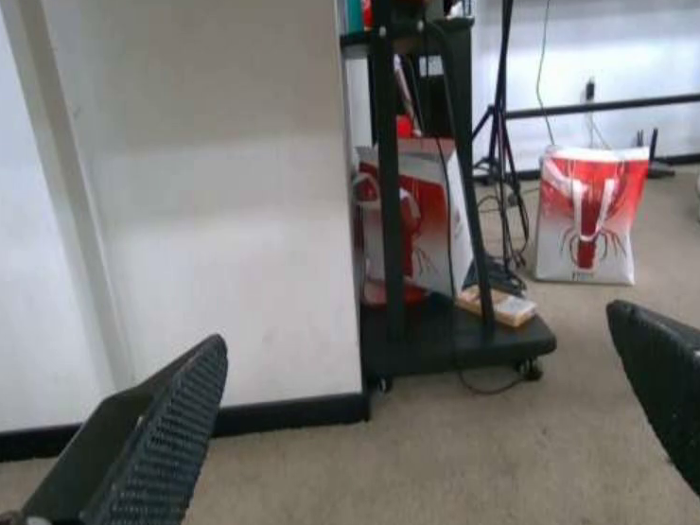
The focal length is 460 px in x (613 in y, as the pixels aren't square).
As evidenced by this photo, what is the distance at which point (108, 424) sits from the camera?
3.79 inches

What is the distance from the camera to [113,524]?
0.268 feet

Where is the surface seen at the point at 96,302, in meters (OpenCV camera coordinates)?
(-0.423, 0.052, 0.794)

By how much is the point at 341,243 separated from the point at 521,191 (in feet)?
6.665

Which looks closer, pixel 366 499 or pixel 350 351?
pixel 366 499

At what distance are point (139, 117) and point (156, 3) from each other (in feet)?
0.449

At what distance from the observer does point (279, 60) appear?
76.4 centimetres

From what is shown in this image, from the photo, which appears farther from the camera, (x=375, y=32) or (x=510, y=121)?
(x=510, y=121)

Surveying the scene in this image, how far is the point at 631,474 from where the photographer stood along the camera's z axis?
2.280 ft

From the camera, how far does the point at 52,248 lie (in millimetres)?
842

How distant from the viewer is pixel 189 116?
0.783 m

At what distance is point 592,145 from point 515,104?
0.523 meters

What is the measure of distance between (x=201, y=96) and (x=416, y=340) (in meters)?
0.551

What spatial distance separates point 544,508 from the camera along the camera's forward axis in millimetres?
656

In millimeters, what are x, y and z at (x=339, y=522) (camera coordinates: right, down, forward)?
(-14, 297, 684)

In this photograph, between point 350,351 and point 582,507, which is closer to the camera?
point 582,507

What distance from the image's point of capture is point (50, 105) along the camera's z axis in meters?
0.719

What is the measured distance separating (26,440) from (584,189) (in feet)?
4.680

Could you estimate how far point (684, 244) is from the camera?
5.162 ft

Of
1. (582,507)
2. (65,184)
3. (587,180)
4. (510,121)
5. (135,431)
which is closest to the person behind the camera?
(135,431)

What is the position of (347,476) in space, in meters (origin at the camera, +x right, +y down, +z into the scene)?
(-0.001, 0.273, 0.769)

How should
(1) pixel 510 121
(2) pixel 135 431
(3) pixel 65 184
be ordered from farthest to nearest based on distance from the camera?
(1) pixel 510 121 → (3) pixel 65 184 → (2) pixel 135 431

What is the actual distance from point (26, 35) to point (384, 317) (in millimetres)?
762
